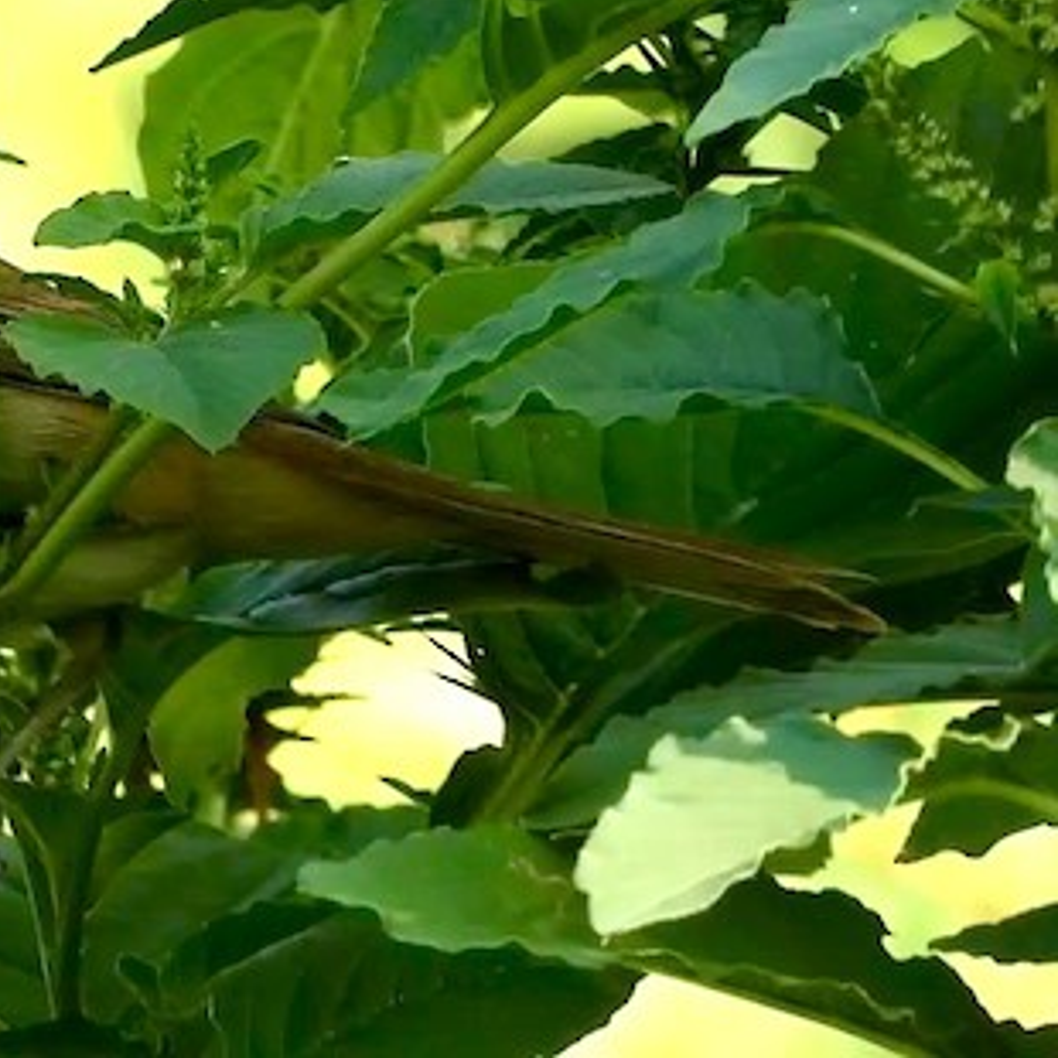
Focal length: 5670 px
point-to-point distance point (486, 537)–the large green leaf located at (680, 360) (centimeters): 12
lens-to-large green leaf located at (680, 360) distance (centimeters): 71
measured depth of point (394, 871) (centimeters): 66
